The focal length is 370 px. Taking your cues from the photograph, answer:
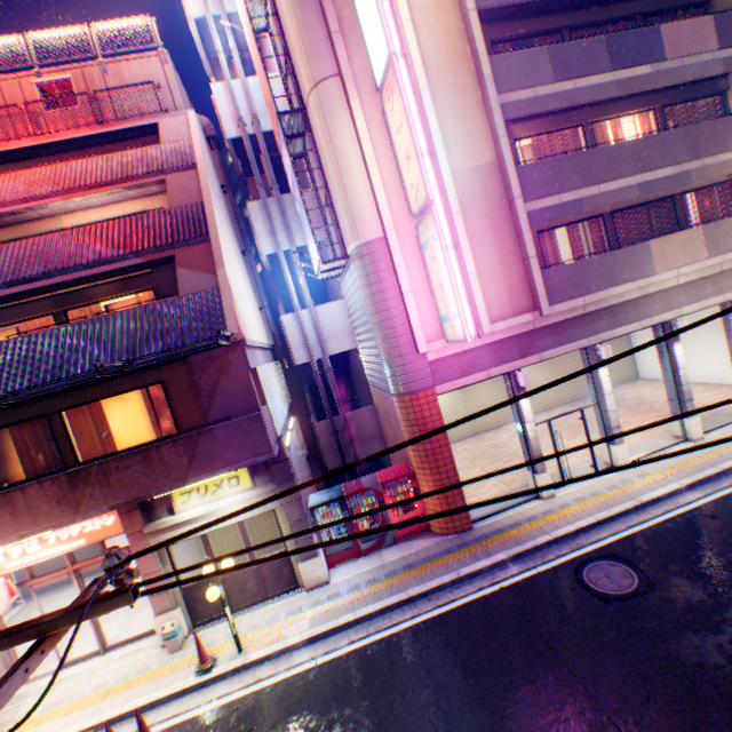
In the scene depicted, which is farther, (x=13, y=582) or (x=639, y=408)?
(x=639, y=408)

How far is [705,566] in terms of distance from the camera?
7793mm

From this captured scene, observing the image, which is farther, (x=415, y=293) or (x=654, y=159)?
(x=654, y=159)

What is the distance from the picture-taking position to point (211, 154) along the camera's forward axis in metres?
15.6

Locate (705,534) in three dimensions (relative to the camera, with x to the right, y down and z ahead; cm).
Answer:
(799, 398, 862)

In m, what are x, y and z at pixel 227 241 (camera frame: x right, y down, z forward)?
(-4.58, -4.09, 12.07)

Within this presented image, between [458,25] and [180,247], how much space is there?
10.3 metres

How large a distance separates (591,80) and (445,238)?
763 centimetres

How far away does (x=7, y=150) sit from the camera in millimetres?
13367

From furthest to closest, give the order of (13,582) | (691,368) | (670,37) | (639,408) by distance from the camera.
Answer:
(691,368)
(639,408)
(670,37)
(13,582)

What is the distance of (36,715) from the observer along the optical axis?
8.75 meters

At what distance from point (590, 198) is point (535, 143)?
309 cm

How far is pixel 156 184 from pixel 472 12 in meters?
11.0

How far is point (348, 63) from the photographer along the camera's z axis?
9.73m

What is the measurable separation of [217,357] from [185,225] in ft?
16.0

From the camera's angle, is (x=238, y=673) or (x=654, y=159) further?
(x=654, y=159)

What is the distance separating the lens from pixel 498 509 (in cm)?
1156

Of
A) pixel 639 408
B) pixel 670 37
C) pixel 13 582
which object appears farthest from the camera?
pixel 639 408

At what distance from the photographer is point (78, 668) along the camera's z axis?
9.97m

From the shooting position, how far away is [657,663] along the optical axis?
6.22m

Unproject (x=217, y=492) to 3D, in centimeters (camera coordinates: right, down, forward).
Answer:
(-402, 343, 995)

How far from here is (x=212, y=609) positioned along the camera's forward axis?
1023 centimetres

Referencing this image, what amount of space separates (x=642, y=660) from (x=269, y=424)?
28.9ft
